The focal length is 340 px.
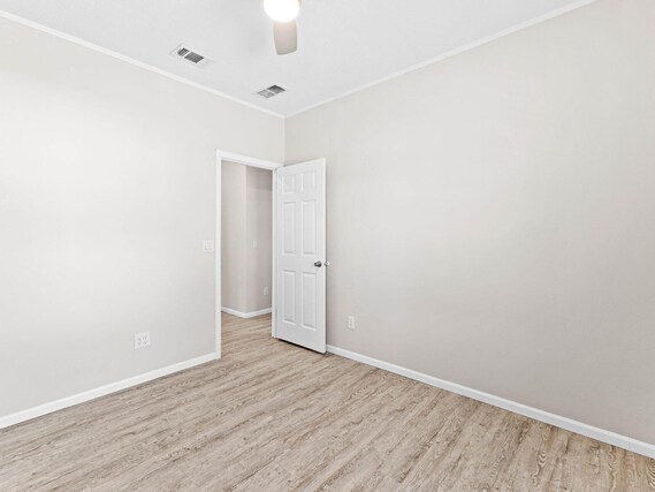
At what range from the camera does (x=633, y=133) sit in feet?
6.46

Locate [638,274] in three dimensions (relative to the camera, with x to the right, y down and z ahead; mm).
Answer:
(1799, 167, 1969)

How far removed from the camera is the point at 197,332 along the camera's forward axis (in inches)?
128

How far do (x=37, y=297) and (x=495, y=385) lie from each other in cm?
335

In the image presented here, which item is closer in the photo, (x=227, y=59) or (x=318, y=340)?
(x=227, y=59)

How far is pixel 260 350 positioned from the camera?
12.0 ft

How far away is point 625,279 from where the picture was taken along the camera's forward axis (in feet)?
6.58

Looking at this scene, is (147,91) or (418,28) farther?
(147,91)

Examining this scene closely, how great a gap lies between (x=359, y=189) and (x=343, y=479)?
7.81 ft

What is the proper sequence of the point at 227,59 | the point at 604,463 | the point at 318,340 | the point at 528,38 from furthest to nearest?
1. the point at 318,340
2. the point at 227,59
3. the point at 528,38
4. the point at 604,463

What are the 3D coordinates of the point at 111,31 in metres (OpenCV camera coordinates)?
(-1.55, -1.53, 2.39)

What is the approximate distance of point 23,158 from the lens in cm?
225

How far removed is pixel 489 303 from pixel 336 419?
1.40m

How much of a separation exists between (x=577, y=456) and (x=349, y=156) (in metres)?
2.83

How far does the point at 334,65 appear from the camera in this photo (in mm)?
2851

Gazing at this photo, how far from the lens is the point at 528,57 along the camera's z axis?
2.32m

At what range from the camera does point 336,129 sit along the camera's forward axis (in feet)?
11.5

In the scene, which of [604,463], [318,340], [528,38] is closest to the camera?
[604,463]

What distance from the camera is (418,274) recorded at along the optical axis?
2.92 meters

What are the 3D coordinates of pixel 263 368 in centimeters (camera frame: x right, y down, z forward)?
(-62, 116, 319)

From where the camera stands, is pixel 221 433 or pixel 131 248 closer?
pixel 221 433

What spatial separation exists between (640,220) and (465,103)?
4.52 feet

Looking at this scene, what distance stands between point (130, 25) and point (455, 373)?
3533mm
